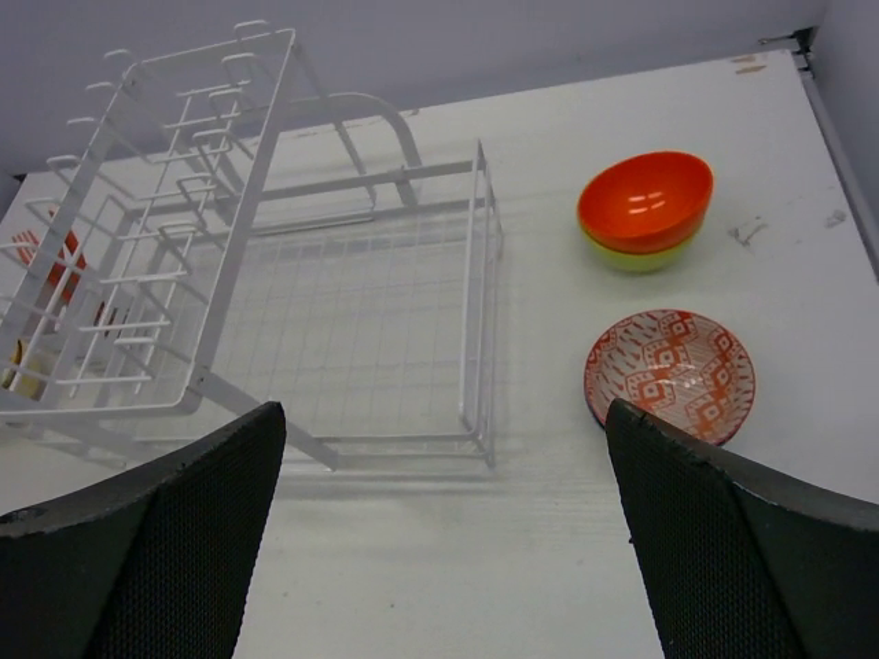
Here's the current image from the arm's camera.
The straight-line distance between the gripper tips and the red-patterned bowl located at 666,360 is 34.2 cm.
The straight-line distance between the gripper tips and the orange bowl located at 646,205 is 42.2 cm.
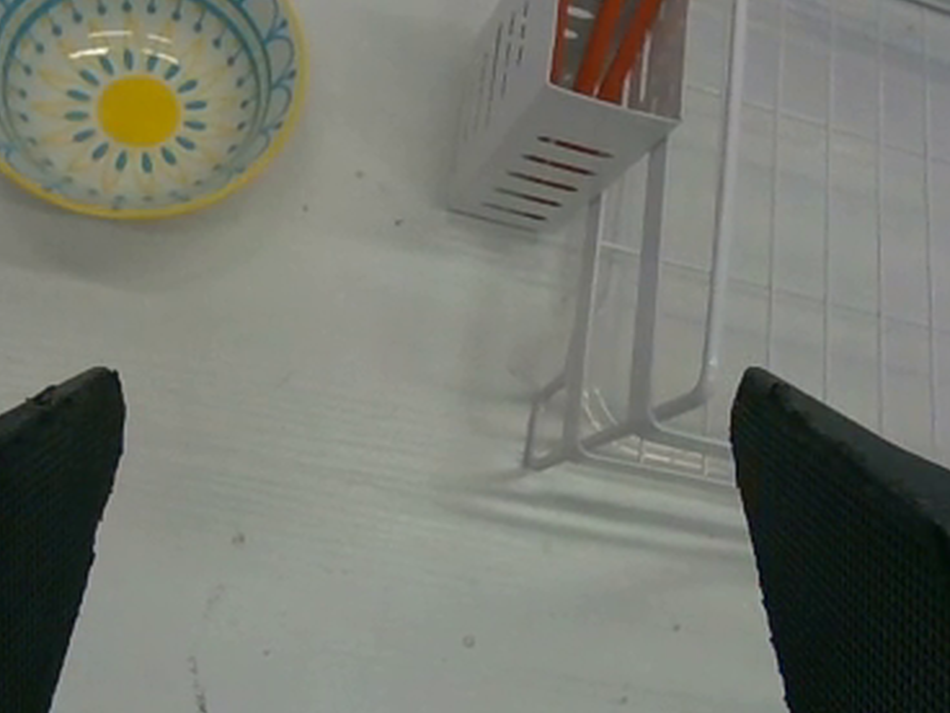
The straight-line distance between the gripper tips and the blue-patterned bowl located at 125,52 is 29.5 cm.
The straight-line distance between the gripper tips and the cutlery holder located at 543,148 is 22.0 cm.
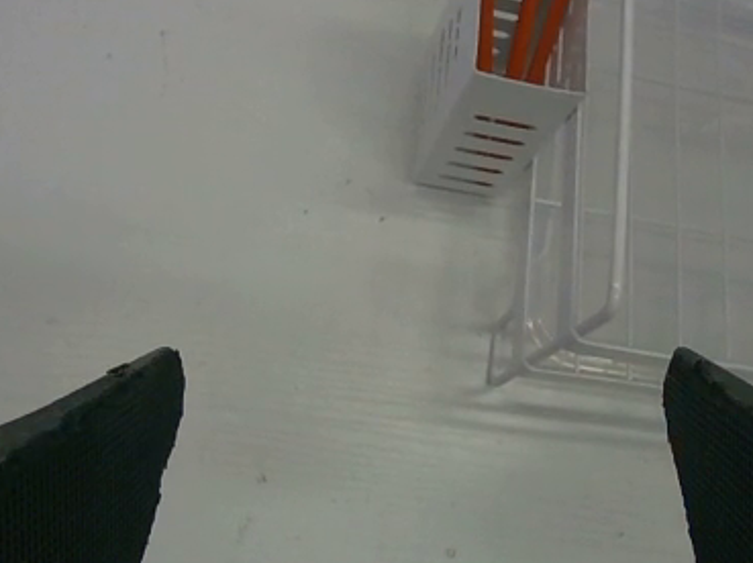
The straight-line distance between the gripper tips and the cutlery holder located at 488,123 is 22.0 cm.
